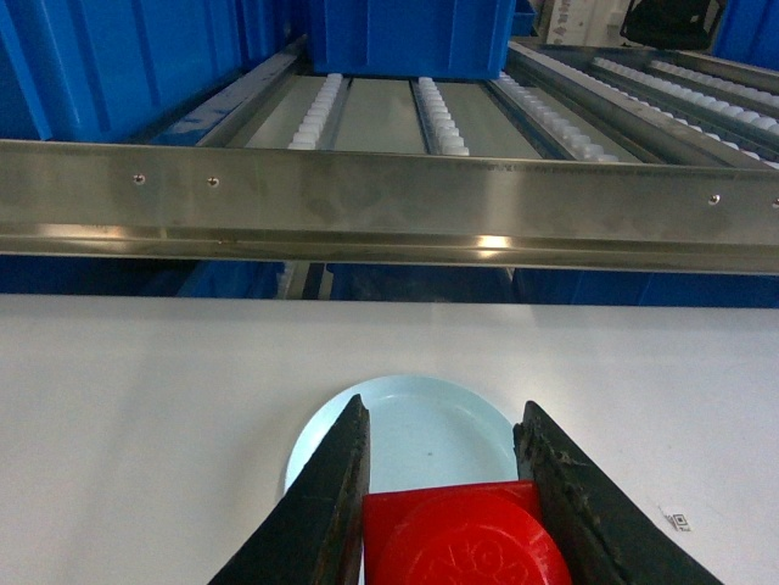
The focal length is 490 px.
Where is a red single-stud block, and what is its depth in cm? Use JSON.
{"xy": [458, 535], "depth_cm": 6.9}
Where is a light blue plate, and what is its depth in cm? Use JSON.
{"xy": [436, 435], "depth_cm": 39.9}
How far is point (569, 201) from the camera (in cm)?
40.8
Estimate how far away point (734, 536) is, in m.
0.360
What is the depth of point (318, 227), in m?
0.410
